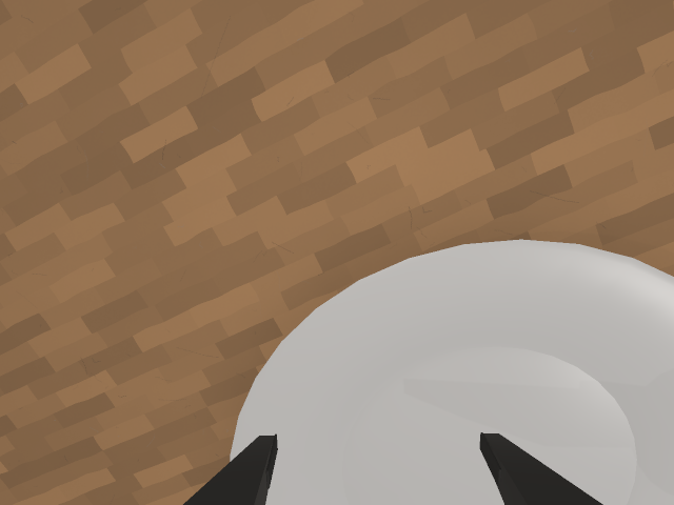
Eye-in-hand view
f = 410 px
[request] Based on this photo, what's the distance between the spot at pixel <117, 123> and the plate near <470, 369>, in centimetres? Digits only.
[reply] 16.7
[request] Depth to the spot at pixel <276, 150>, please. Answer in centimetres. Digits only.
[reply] 15.2
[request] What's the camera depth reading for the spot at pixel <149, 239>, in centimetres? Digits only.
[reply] 16.4
